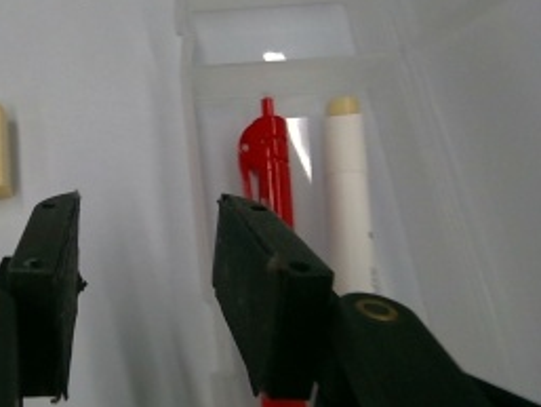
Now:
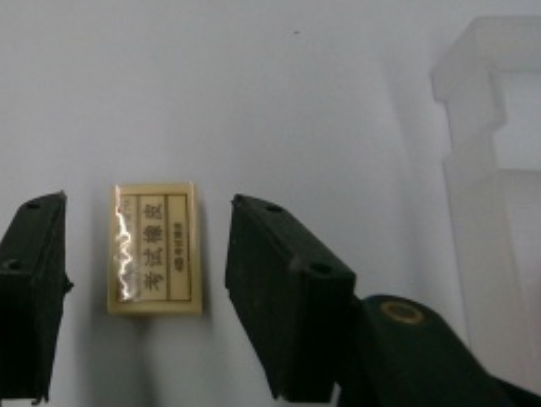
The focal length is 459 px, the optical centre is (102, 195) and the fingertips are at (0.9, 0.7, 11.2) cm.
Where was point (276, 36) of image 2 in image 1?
[70, 1]
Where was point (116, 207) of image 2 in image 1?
out of view
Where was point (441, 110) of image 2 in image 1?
[180, 41]
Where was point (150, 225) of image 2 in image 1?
out of view
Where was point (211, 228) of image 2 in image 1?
[23, 138]
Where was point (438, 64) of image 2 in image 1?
[176, 9]
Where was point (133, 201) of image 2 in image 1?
out of view
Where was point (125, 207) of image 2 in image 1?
out of view
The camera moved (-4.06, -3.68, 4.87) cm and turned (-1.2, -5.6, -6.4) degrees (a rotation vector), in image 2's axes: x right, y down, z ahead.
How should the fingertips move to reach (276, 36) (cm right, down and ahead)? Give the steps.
Same point in image 1: (70, 1)
Lens distortion: small
With the camera's turn undone = (70, 1) rotated by (1.2, 5.6, 6.4) degrees = (137, -10)
Disparity in x = 137 − 276 = -139 px
Pixels from centre = 137 − 102 = 35 px
Depth = (focal length × move right − pixels from centre × move ahead) ÷ disparity = (459 × (-4.06) − 35 × 4.87) ÷ (-139) = (-1863.54 − 170.45) ÷ (-139) = -2033.99 ÷ (-139) = 14.6 cm
Right of the camera = (x − centre x) × depth ÷ focal length = (276 − 102) × 14.6 ÷ 459 = 5.5 cm
Down from the camera = (y − centre y) × depth ÷ focal length = (36 − 195) × 14.6 ÷ 459 = -5.1 cm
From the fingertips = (right, down, depth) − fingertips = (5.5, -5.1, 14.6) − (0.9, 0.7, 11.2) = (4.6, -5.8, 3.4) cm
Between the fingers? no
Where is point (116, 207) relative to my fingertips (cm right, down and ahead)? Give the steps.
Same point in image 1: out of view, so can't triangulate
Depth by eye ≈ 11.8 cm
Right of the camera = (x − centre x) × depth ÷ focal length = (116 − 102) × 11.8 ÷ 459 = 0.4 cm
Down from the camera = (y − centre y) × depth ÷ focal length = (207 − 195) × 11.8 ÷ 459 = 0.3 cm
From the fingertips = (right, down, depth) − fingertips = (0.4, 0.3, 11.8) − (0.9, 0.7, 11.2) = (-0.5, -0.4, 0.6) cm
Between the fingers? maybe
